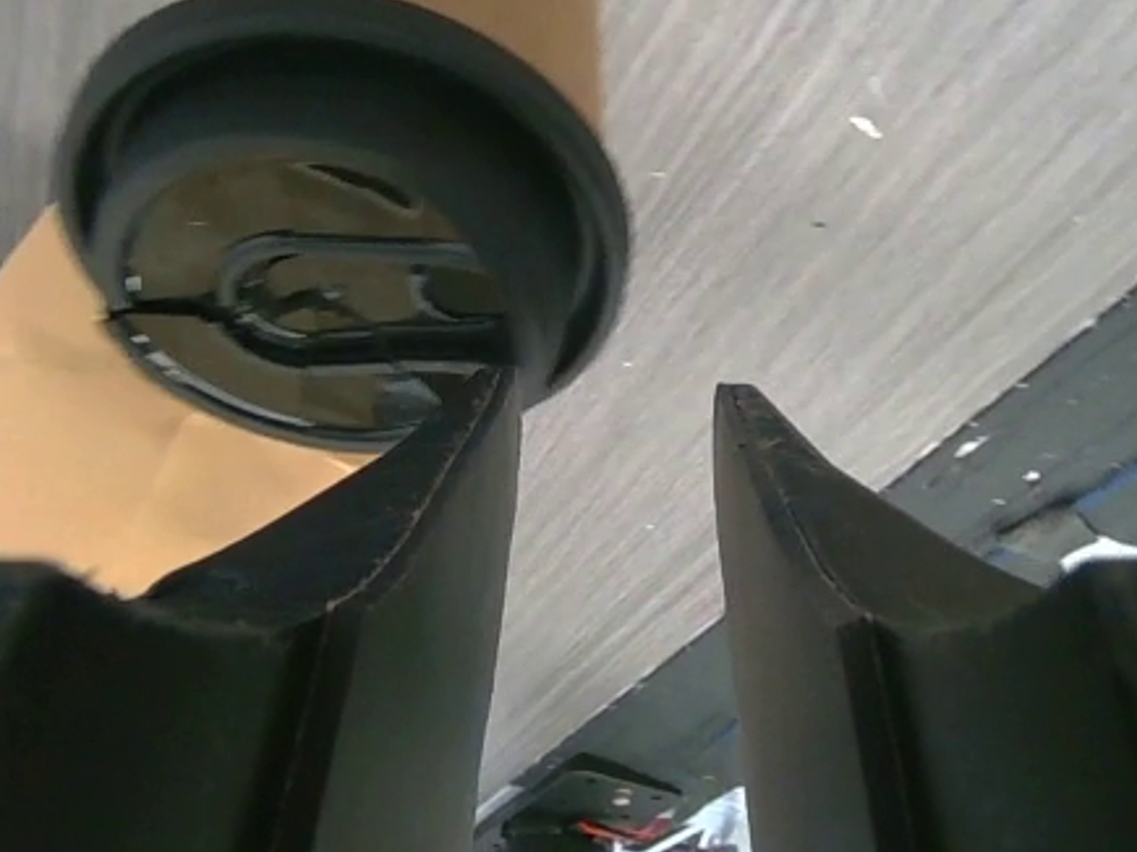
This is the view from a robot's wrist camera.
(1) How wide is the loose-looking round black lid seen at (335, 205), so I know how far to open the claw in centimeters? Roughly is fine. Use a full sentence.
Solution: The estimated width of the loose-looking round black lid seen at (335, 205) is 9 cm.
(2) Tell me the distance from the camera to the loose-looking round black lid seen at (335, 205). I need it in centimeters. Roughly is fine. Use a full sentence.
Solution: In camera coordinates, the loose-looking round black lid seen at (335, 205) has a depth of 14 cm.
